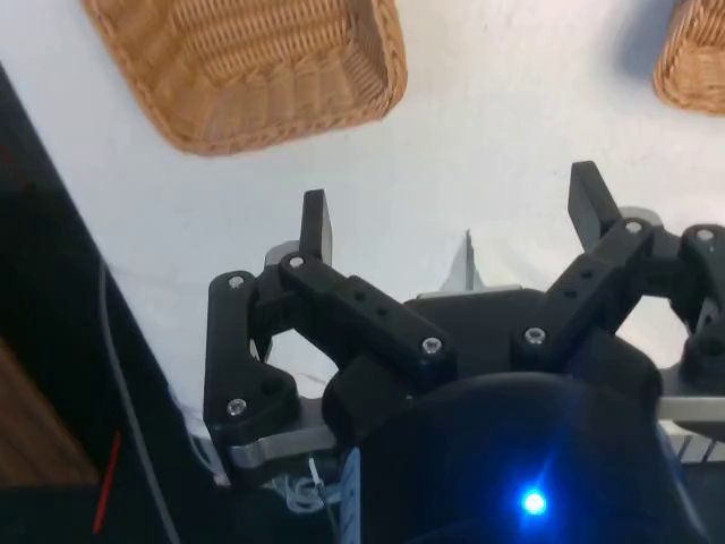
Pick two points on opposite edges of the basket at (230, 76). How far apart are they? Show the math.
Actual span ≈ 20.1 cm
Edges: (126, 77), (406, 77)
Span in pixels = 406 - 126 = 280 px
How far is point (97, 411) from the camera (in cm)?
185.7
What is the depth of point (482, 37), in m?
0.544
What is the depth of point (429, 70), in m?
0.565
